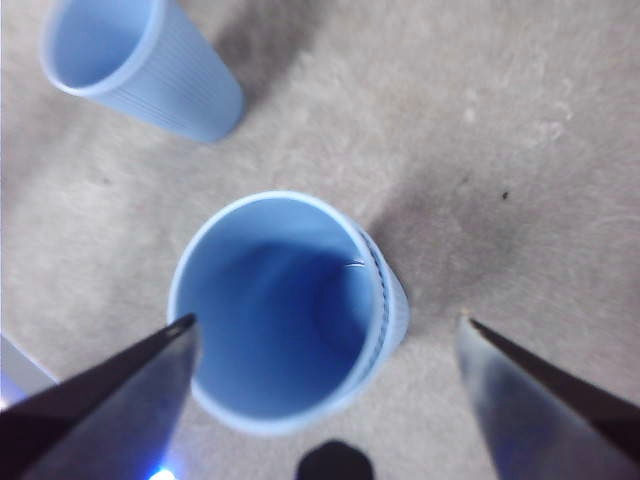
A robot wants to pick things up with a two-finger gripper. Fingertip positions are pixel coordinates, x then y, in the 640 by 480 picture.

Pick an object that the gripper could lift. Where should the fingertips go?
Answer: [[360, 394], [378, 243]]

